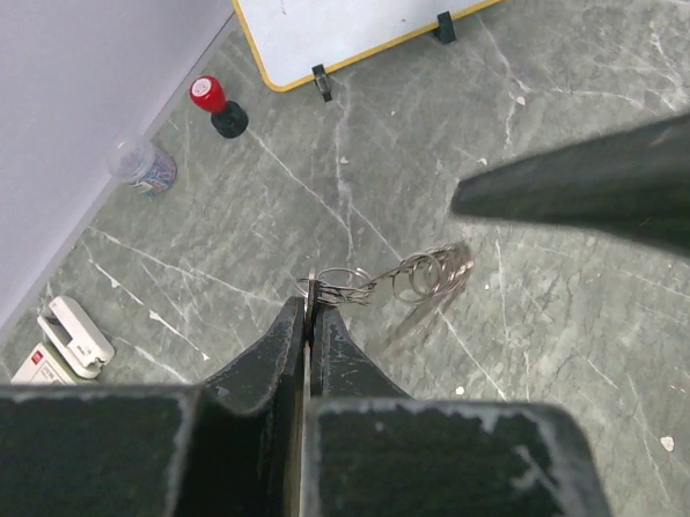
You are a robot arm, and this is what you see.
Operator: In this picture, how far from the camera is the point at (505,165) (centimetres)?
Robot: 8.3cm
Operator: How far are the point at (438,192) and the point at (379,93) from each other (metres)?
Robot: 0.144m
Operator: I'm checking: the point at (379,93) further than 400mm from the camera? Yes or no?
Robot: yes
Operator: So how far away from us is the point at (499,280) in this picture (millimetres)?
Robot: 425mm
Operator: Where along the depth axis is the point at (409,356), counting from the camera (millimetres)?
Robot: 425mm
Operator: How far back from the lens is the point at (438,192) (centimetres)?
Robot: 46.4cm
